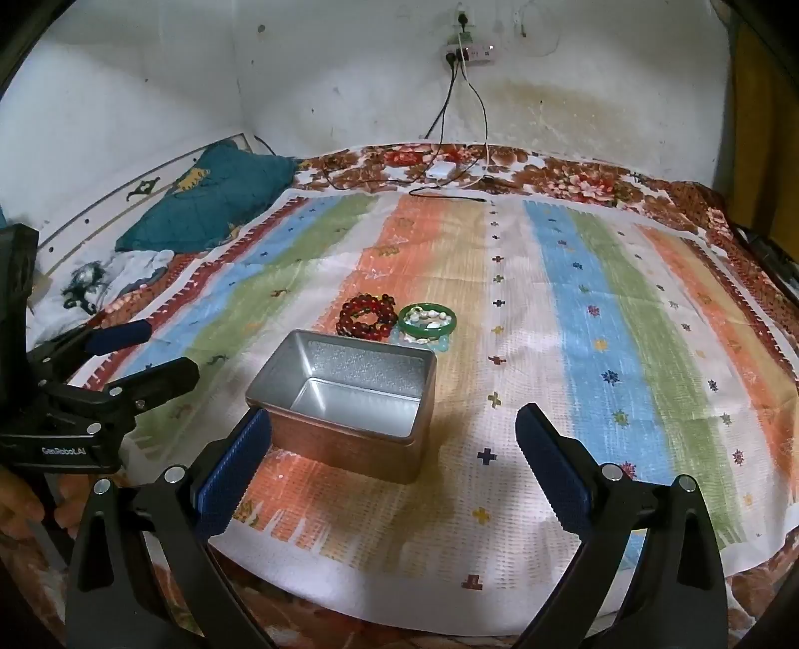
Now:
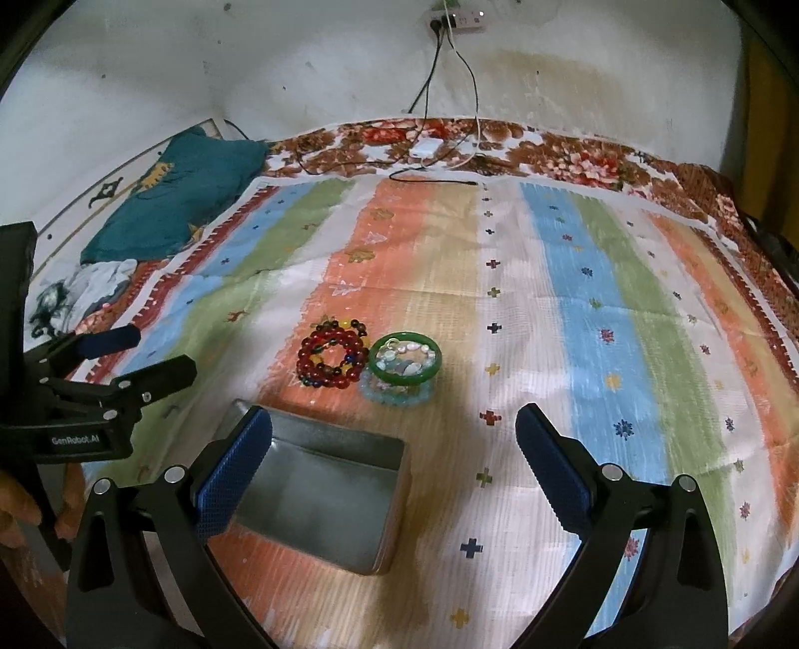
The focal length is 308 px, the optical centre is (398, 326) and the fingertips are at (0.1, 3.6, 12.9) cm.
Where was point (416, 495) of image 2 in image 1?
[438, 418]
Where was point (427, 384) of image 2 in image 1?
[445, 338]
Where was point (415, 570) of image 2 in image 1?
[439, 472]
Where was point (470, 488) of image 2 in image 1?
[483, 408]
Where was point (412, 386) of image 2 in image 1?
[433, 339]
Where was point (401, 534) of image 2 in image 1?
[425, 449]
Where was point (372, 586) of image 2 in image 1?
[400, 493]
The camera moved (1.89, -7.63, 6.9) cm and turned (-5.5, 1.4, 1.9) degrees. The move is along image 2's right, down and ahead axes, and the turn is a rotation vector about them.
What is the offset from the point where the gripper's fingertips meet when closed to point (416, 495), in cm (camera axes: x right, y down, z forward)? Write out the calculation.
In image 1: (438, 418)
Lens distortion: too large to triangulate
Estimated depth: about 21.5 cm
Right of the camera: about 1.4 cm
Down from the camera: about 13.2 cm
From the fingertips = (right, down, depth) - fingertips = (1.4, 13.2, 21.5) - (0.1, 3.6, 12.9) = (1.3, 9.6, 8.6) cm
Between the fingers? no
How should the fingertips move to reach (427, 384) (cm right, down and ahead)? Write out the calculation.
In image 1: (445, 338)
Lens distortion: small
Corrected for the turn = (445, 338) rotated by (5.5, -1.4, -1.9) degrees = (437, 307)
Disparity in y = 307 - 384 = -77 px
Pixels from centre = 307 - 326 = -19 px
Depth = (focal length * move down - pixels from centre * move ahead) / disparity = (308 * (-7.63) - (-19) * 6.9) / (-77) = (-2350.04 - (-131.1)) / (-77) = -2218.94 / (-77) = 28.8 cm
Right of the camera = (x - centre x) * depth / focal length = (427 - 398) * 28.8 / 308 = 2.7 cm
Down from the camera = (y - centre y) * depth / focal length = (384 - 326) * 28.8 / 308 = 5.4 cm
From the fingertips = (right, down, depth) - fingertips = (2.7, 5.4, 28.8) - (0.1, 3.6, 12.9) = (2.6, 1.8, 15.9) cm
Between the fingers? no
